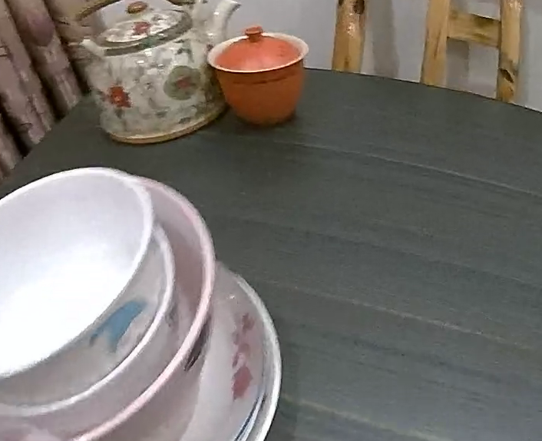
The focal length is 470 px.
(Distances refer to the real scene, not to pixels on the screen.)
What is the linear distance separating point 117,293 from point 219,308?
109mm

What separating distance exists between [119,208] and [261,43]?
25.8 centimetres

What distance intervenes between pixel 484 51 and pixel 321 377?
567 millimetres

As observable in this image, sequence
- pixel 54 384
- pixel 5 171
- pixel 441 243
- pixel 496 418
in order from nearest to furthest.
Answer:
pixel 54 384 → pixel 496 418 → pixel 441 243 → pixel 5 171

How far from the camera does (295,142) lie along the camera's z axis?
41.9 cm

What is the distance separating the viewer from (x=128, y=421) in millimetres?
140

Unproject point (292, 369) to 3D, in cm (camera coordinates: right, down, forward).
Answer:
(1.3, 8.4, 26.0)

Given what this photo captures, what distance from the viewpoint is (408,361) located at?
0.257 m

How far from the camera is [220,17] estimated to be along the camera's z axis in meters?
0.455

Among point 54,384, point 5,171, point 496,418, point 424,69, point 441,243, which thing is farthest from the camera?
point 5,171

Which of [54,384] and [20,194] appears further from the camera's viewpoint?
[20,194]

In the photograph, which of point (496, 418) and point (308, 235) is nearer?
point (496, 418)

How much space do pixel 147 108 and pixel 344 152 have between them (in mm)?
178

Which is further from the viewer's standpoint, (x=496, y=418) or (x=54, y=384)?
(x=496, y=418)

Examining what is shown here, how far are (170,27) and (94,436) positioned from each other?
0.366 metres

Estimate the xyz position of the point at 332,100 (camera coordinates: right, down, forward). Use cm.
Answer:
(6.4, -12.3, 46.9)

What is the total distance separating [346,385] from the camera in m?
0.250

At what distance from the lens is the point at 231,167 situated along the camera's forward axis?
401 millimetres

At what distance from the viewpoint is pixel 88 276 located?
211 millimetres

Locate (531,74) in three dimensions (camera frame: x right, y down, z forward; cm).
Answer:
(37.7, -22.7, 59.1)

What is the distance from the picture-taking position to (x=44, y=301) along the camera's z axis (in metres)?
0.205

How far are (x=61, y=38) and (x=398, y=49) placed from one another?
0.600 meters

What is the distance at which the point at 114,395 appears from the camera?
6.14 inches
